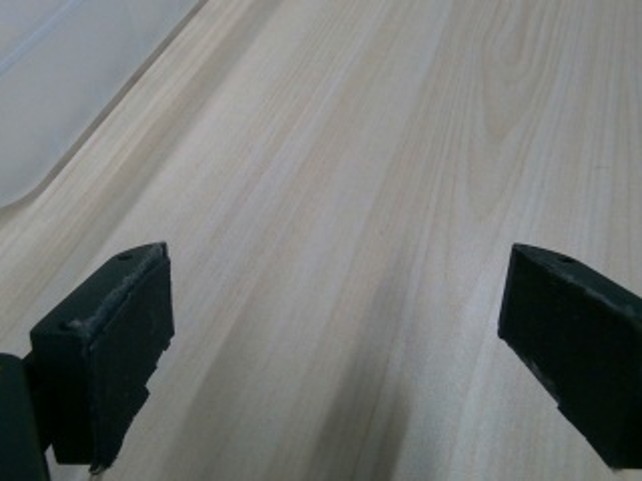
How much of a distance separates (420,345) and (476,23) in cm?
17.3

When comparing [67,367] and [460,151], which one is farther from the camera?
[460,151]

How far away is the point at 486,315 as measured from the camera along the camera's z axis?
0.145 metres

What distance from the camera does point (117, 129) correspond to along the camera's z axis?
16.0 centimetres

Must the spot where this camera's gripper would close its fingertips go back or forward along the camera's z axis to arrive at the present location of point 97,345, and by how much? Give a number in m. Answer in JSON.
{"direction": "back", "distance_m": 0.051}

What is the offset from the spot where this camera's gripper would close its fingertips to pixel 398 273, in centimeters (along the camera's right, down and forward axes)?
(2.2, 0.4, 3.4)

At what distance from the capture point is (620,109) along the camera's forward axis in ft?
0.675

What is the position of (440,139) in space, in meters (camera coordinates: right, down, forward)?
(0.049, -0.041, 0.181)

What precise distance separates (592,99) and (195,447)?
0.220m

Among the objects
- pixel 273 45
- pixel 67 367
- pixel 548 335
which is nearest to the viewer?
pixel 67 367

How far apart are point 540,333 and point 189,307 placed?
0.311ft

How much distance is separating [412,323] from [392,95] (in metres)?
0.102

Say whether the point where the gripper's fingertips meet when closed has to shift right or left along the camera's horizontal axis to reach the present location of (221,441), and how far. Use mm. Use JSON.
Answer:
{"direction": "left", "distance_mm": 31}

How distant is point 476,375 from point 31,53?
0.505 feet

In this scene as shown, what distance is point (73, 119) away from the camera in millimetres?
141

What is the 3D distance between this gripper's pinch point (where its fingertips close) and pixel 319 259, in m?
0.033

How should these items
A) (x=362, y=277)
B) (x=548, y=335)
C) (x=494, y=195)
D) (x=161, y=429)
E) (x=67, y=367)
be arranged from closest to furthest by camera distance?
(x=67, y=367), (x=548, y=335), (x=161, y=429), (x=362, y=277), (x=494, y=195)

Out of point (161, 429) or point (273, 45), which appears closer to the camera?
point (161, 429)

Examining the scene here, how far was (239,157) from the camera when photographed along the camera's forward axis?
0.531 feet

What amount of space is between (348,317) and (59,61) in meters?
0.114

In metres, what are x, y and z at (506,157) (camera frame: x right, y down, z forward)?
(0.075, -0.034, 0.181)

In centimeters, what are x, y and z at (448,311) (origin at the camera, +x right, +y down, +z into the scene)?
(4.1, 2.3, 14.4)

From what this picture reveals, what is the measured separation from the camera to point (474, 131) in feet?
0.610

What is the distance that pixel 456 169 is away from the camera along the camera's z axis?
17.4cm

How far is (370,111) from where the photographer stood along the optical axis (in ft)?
0.600

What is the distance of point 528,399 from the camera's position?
13.4 cm

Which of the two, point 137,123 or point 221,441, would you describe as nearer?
point 221,441
